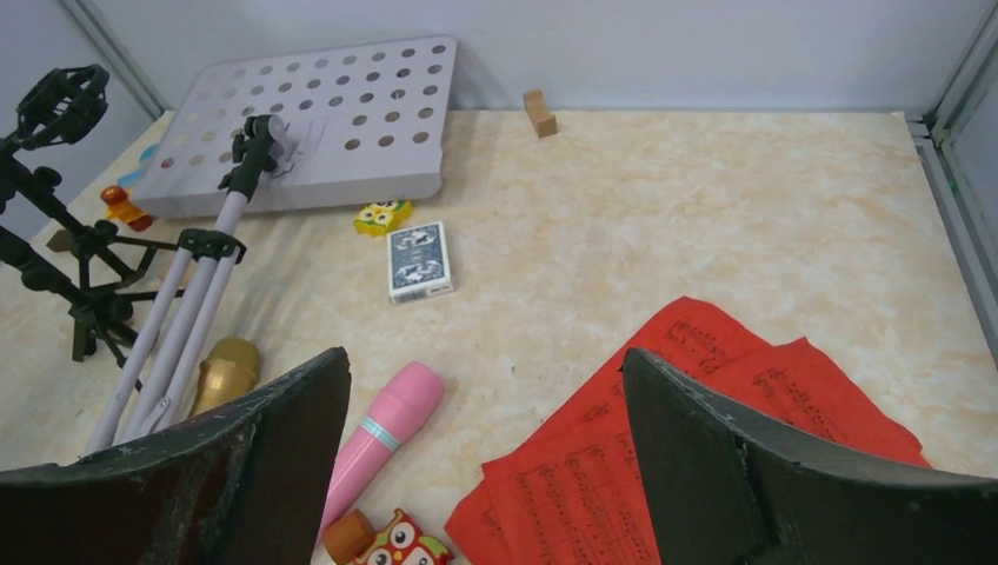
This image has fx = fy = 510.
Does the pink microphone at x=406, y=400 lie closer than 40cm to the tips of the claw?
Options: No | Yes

Yes

